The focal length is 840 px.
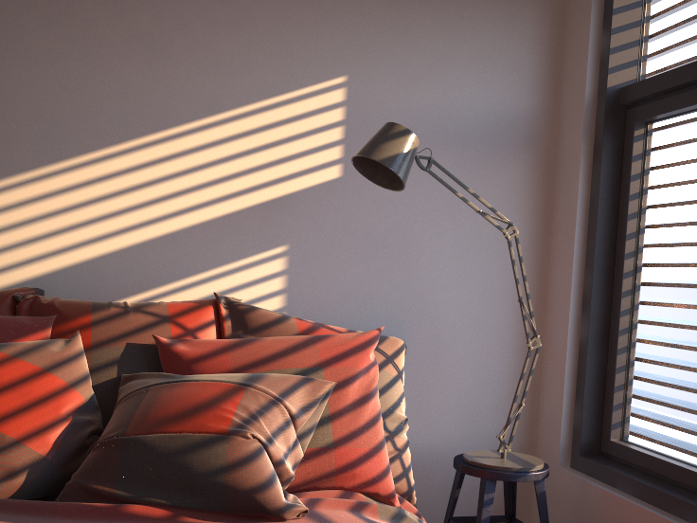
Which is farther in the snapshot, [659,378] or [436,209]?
[436,209]

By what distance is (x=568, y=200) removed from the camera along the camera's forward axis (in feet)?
10.9

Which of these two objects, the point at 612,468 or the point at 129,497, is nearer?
the point at 129,497

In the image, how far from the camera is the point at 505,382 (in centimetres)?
340

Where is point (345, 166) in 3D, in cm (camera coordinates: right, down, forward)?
(-1, -36, 323)

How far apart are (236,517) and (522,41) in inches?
88.9

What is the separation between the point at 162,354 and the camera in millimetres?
2595

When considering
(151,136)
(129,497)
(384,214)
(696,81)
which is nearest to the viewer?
(129,497)

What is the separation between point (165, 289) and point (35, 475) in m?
1.08

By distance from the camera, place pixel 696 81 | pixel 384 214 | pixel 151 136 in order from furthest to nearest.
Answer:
1. pixel 384 214
2. pixel 151 136
3. pixel 696 81

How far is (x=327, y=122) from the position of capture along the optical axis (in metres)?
3.22

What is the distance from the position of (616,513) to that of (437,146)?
150cm

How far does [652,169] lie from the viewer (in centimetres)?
313

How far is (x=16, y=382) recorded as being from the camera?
2.24 metres

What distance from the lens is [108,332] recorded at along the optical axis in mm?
2663

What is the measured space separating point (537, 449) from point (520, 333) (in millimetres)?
483

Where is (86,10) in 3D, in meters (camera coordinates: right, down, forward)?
(-0.92, -0.88, 3.00)

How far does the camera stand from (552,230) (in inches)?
135

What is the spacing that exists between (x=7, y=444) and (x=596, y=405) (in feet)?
7.07

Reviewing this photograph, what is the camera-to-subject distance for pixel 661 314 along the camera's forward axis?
9.84 feet

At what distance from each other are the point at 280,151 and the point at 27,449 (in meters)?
1.51

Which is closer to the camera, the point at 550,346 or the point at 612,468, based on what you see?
the point at 612,468

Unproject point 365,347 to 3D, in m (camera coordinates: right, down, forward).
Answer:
(0.05, 0.27, 2.67)
